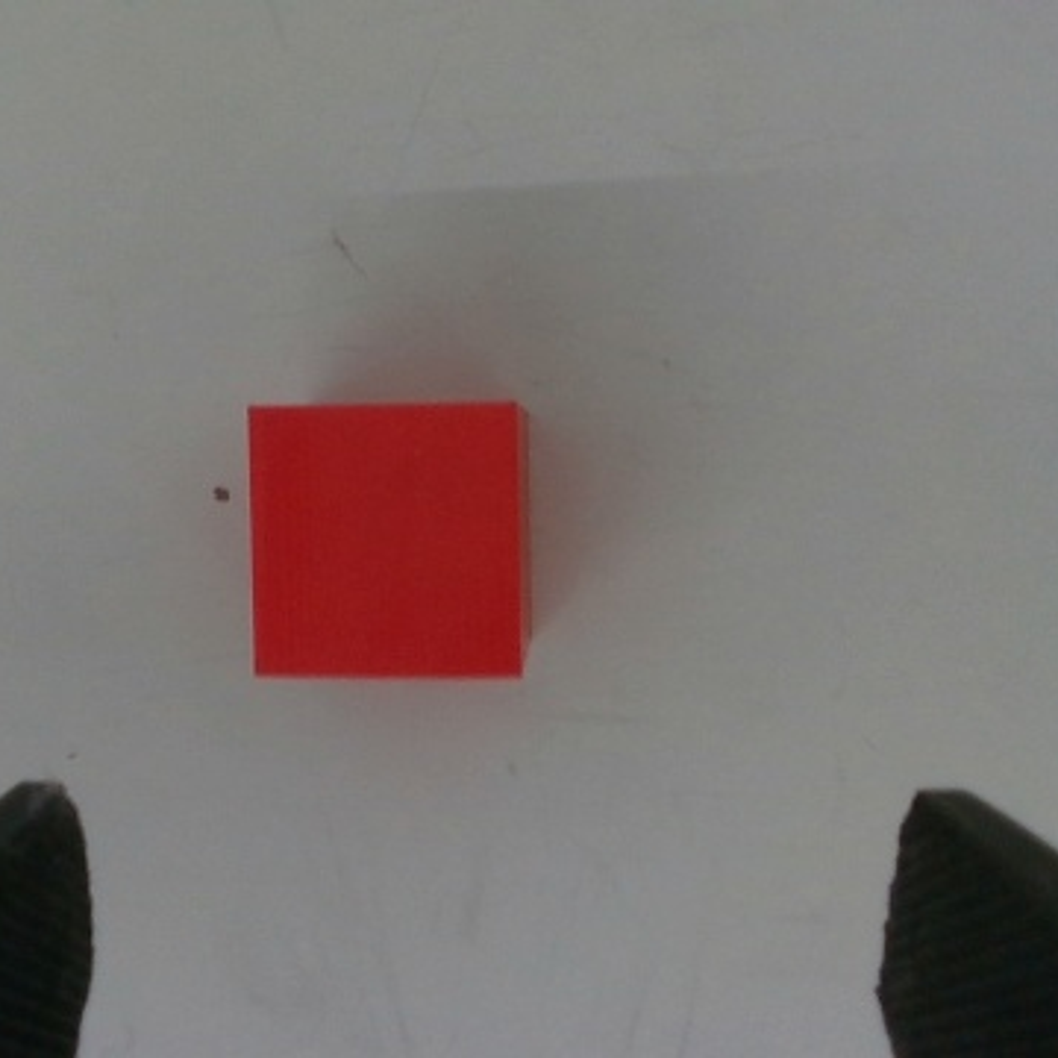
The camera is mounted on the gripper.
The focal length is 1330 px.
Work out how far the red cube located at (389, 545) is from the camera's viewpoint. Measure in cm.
24.3
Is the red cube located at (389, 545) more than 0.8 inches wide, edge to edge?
yes
